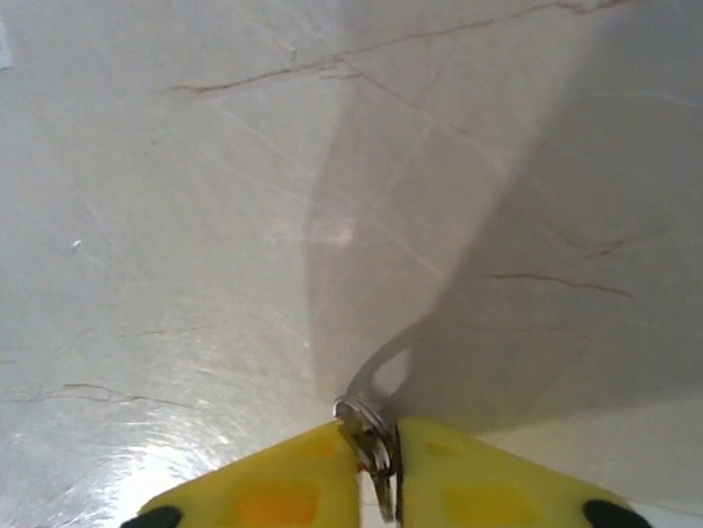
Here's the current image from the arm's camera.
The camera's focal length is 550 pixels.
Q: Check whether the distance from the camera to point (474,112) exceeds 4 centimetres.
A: yes
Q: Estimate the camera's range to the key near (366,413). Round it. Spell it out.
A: nine centimetres
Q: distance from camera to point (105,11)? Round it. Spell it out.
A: eight centimetres
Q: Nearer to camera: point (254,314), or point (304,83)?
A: point (304,83)
